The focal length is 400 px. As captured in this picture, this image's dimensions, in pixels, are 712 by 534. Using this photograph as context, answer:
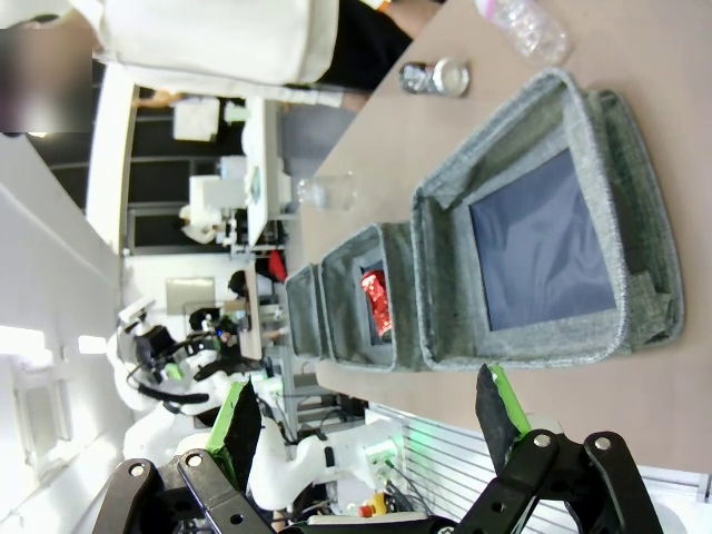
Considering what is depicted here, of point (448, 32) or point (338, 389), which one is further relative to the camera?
point (338, 389)

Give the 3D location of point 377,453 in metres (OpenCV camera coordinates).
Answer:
(0.064, 0.463, 1.001)

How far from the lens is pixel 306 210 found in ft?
4.023

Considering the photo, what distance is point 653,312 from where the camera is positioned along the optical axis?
9.00 inches

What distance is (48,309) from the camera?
2.648 metres

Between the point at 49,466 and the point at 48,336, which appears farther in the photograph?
the point at 48,336

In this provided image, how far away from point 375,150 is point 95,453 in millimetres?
3910

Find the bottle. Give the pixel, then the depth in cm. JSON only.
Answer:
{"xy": [523, 26], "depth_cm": 32.2}

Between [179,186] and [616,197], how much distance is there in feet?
20.750

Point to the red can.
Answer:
(378, 302)

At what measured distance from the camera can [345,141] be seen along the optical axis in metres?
0.890

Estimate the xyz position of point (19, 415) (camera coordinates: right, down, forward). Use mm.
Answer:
(-2134, 885, 1840)

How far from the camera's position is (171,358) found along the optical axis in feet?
2.281

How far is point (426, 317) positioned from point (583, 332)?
19.1cm

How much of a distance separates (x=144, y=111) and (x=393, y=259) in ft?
20.634

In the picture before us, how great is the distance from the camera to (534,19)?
1.016 feet

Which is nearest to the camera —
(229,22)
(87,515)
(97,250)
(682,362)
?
(682,362)

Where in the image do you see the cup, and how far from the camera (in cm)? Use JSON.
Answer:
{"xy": [328, 190], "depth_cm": 91.5}

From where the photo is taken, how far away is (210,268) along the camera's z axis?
593.9cm

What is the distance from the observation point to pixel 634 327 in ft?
0.734

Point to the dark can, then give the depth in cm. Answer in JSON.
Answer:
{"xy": [435, 76], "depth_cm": 45.9}
